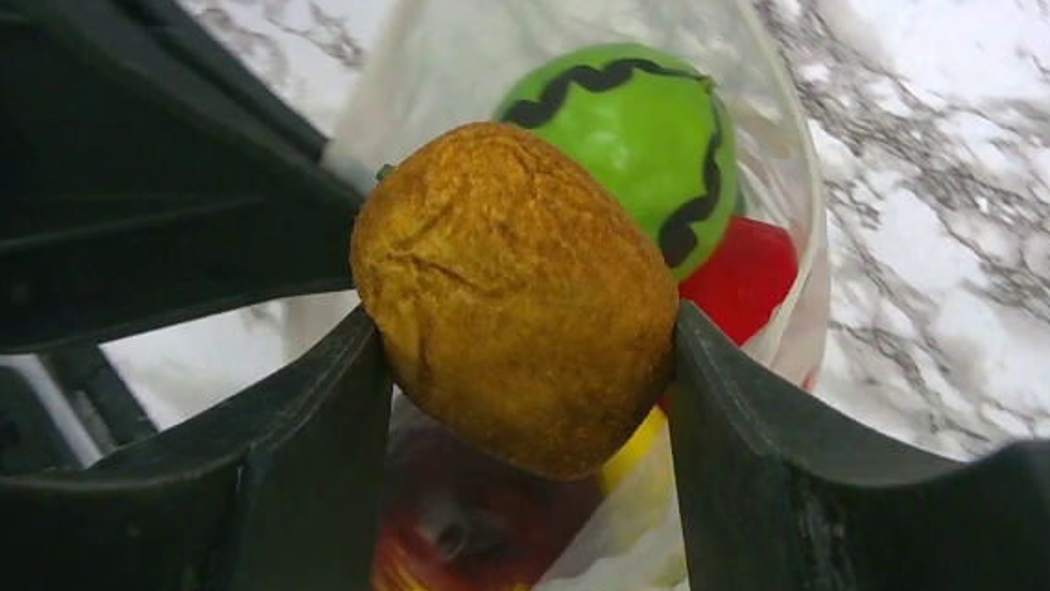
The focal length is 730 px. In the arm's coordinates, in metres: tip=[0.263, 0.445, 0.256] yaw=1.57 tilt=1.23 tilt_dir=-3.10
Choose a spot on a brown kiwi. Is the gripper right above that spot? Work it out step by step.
Brown kiwi: pixel (521, 301)
Going straight down, the gripper lands at: (536, 317)
Offset right in the picture ≈ 0.003 m
Offset up in the picture ≈ -0.004 m
Picture right, in the arm's axes = (cos(yaw), sin(yaw)) = (cos(1.57), sin(1.57)) = (0.001, 1.000)
Picture up, in the arm's axes = (-sin(yaw), cos(yaw)) = (-1.000, 0.001)
Move = offset right · picture right + offset up · picture up = 0.003 · (0.001, 1.000) + (-0.004) · (-1.000, 0.001) = (0.004, 0.003) m
Target = tip + move = (0.263, 0.445) + (0.004, 0.003) = (0.267, 0.448) m
Length of the move = √(0.004² + 0.003²) = 0.005 m
Lined up (within 0.02 m)? 0.005 < 0.02, so yes
